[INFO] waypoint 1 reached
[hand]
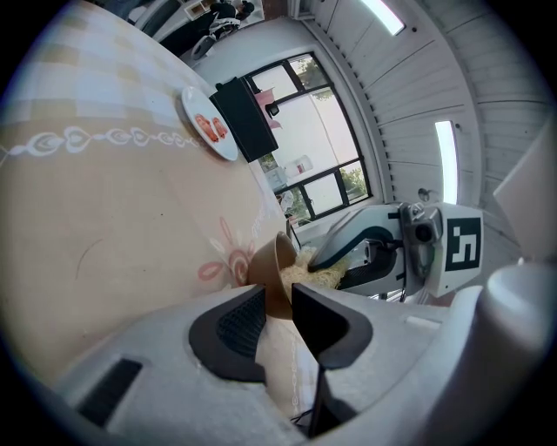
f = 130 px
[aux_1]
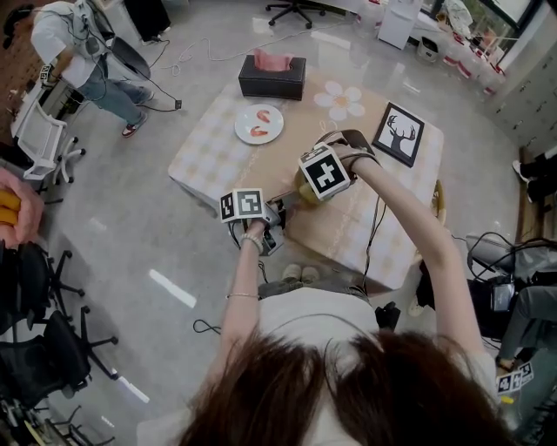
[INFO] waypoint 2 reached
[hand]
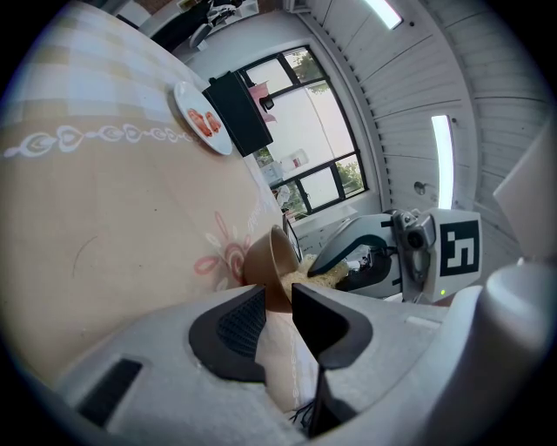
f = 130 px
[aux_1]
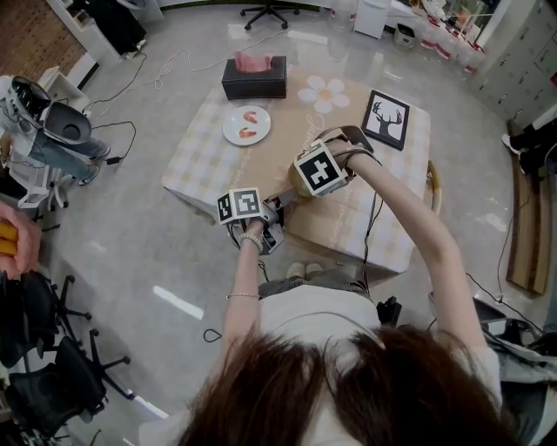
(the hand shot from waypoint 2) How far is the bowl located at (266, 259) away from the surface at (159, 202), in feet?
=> 0.4ft
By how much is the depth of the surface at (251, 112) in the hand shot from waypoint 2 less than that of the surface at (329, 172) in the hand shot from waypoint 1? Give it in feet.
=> 8.0ft
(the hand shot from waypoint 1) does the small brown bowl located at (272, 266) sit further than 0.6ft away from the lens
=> no
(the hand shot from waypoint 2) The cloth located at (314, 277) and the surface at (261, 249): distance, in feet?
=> 0.2ft
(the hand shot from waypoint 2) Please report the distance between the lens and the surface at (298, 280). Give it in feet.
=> 0.4ft
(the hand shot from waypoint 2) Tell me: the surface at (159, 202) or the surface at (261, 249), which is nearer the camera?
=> the surface at (159, 202)
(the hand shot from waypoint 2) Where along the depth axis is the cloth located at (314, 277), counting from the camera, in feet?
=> 0.4ft
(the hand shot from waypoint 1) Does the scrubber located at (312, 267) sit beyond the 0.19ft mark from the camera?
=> yes
